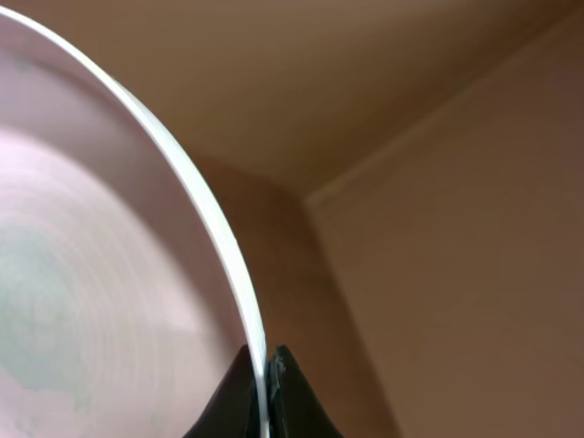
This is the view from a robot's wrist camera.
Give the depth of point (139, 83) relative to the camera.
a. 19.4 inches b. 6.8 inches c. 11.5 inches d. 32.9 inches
a. 19.4 inches
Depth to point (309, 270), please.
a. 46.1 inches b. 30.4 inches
b. 30.4 inches
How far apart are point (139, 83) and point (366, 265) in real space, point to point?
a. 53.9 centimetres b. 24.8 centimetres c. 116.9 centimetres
a. 53.9 centimetres
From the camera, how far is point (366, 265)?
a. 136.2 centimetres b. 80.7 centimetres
b. 80.7 centimetres
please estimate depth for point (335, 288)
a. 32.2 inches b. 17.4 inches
a. 32.2 inches
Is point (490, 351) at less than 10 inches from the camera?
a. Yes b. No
b. No
